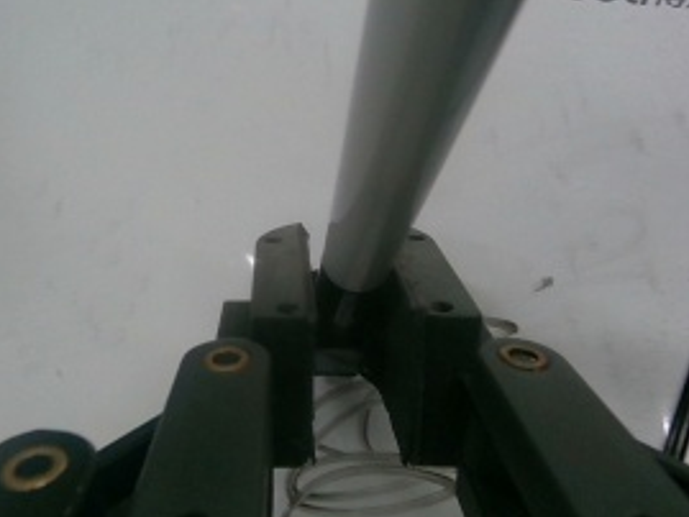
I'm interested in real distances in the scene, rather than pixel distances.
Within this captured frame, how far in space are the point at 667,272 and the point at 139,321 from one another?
11.7cm

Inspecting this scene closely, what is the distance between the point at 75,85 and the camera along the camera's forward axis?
0.575 feet

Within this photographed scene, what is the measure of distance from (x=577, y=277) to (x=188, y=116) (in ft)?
0.356

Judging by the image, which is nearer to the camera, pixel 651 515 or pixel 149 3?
pixel 651 515

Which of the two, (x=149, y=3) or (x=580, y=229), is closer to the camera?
(x=580, y=229)

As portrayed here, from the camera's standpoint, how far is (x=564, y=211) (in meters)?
0.115

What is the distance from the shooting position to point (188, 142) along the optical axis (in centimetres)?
15.2

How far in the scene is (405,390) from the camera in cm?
8.1

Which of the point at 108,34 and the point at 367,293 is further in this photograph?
the point at 108,34

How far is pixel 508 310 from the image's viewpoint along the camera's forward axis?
0.113 m

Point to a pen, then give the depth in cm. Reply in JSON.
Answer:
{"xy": [429, 88], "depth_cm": 5.2}

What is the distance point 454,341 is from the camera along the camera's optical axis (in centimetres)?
7.6

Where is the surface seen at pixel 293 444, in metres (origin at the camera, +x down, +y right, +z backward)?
(0.026, -0.007, -0.079)

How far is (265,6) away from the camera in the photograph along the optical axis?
0.513 feet

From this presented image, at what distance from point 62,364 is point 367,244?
10.8cm

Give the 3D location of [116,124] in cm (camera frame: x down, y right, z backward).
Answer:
(-4.1, -7.0, -16.4)

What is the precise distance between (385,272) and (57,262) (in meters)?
0.114

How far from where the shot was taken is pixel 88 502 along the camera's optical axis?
5.4 cm
